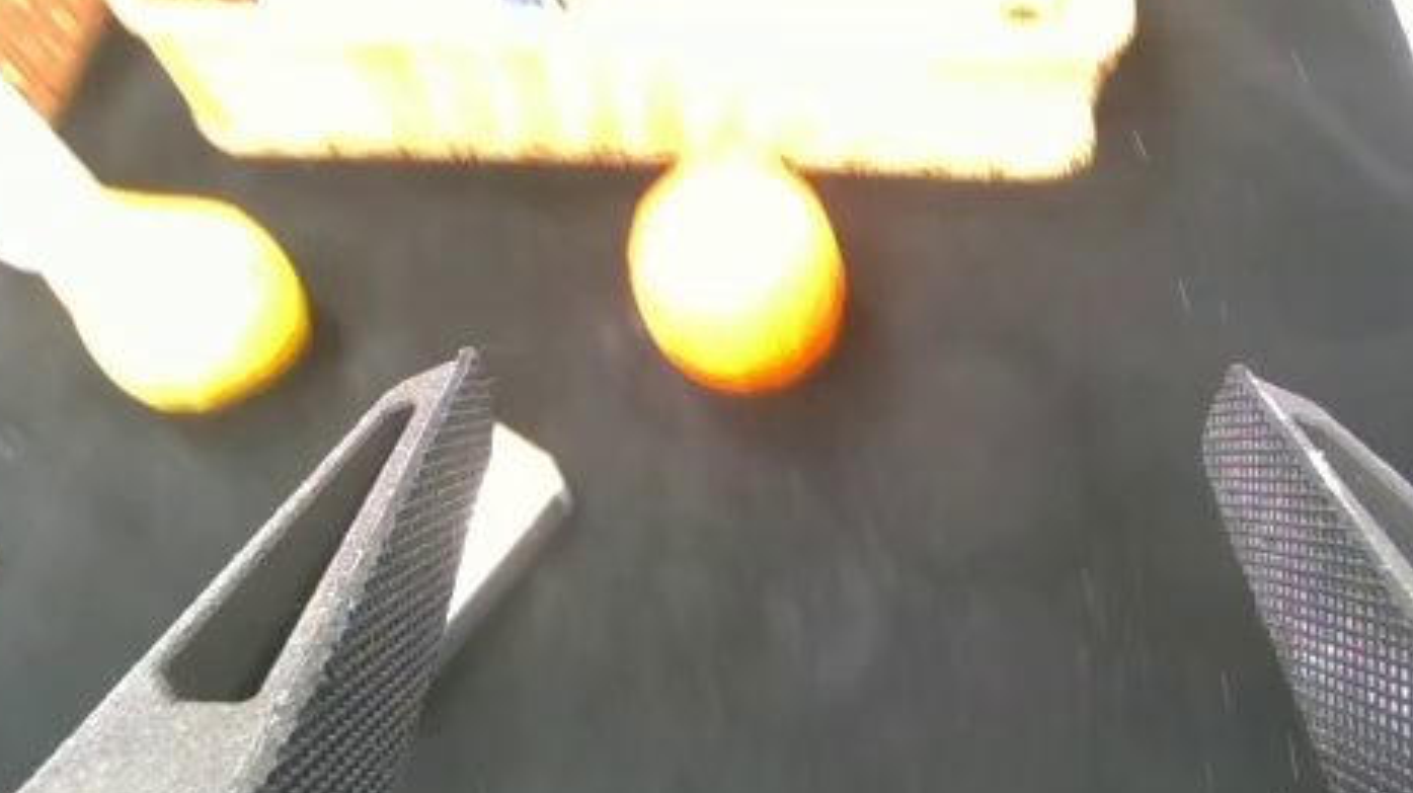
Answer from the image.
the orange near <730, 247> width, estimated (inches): 2.7
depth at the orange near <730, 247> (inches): 12.3
